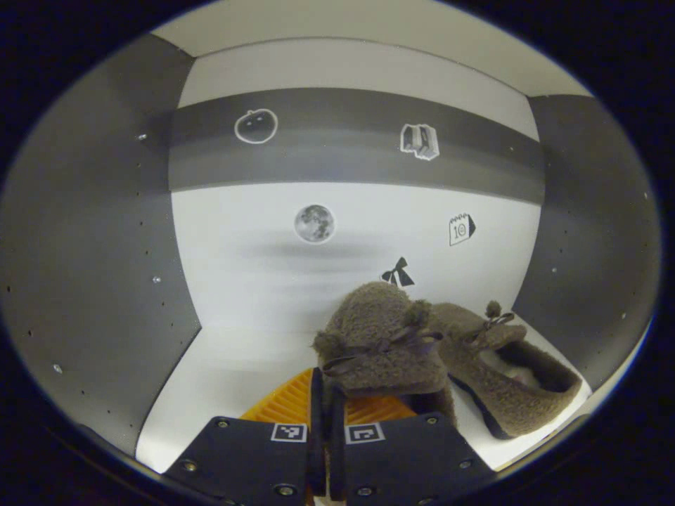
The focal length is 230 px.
Question: Answer this for the image: the spot at column 236, row 348 closer to the camera than the spot at column 153, row 241? Format: JSON
Answer: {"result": false}

Question: Between the spot at column 275, row 290 and the spot at column 186, row 407, which is at greater depth? Format: JSON
Answer: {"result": "spot at column 275, row 290"}

Question: Is the spot at column 338, row 292 in excess of 10 centimetres from the lens? Format: JSON
Answer: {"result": true}

Question: Can you estimate how far the spot at column 275, row 290 is from the spot at column 456, row 262, in centimetres? A rough figure will do. Format: JSON
Answer: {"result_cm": 25}

Question: What's the distance to the spot at column 456, row 262 from the camera position, in centimetres? A rough figure will do. Format: JSON
Answer: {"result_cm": 28}

